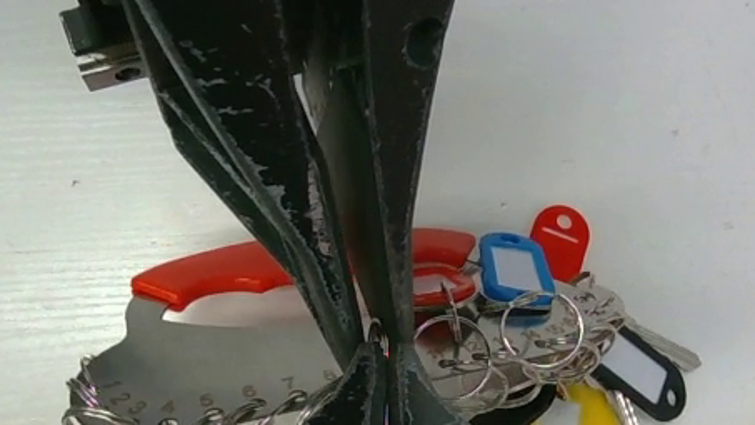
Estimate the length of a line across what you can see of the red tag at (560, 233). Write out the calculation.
Real span ≈ 2.7 cm
Edges: (546, 208), (581, 269)
Apparent span = √((581 - 546)² + (269 - 208)²) = 70 px
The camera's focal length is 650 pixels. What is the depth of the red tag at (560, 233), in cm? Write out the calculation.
Distance from the camera = focal length · real span / apparent span = 650 · 2.7 / 70 = 25.1 cm
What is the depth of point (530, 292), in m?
0.183
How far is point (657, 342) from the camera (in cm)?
23.7
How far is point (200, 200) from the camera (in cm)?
23.8
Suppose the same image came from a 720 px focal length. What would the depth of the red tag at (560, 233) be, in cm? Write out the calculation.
Distance from the camera = focal length · real span / apparent span = 720 · 2.7 / 70 = 27.8 cm
